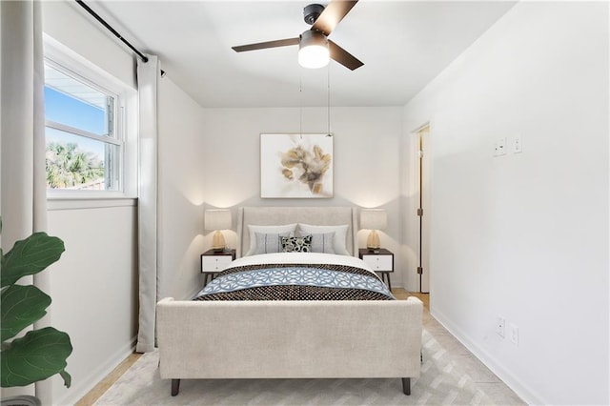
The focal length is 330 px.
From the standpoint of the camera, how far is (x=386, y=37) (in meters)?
2.53

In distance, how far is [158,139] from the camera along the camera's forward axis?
9.55ft

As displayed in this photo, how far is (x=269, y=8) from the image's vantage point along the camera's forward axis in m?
2.12

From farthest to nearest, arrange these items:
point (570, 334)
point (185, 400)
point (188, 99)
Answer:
point (188, 99) > point (185, 400) > point (570, 334)

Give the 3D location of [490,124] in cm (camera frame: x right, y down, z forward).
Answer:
(135, -57, 244)

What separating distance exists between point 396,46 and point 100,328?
3.06m

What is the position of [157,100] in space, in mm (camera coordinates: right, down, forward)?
(-1267, -882, 2875)

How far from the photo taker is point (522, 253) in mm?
2096

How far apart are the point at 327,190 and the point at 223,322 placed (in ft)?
8.86

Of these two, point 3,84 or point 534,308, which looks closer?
point 3,84

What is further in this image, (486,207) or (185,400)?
(486,207)

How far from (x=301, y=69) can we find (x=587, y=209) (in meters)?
2.45

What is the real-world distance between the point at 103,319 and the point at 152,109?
5.52 feet

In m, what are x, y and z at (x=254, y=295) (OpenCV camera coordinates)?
(-0.34, 0.62, 2.23)

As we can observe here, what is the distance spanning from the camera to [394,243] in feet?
14.8

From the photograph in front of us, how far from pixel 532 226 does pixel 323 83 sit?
2387 millimetres

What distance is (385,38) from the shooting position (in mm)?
2545

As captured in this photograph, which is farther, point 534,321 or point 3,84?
point 534,321

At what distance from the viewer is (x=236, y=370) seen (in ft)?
6.64

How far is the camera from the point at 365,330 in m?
2.02

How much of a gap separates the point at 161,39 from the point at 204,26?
1.40ft

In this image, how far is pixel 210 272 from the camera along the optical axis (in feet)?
13.1

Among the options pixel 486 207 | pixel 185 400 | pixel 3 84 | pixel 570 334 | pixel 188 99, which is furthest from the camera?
pixel 188 99
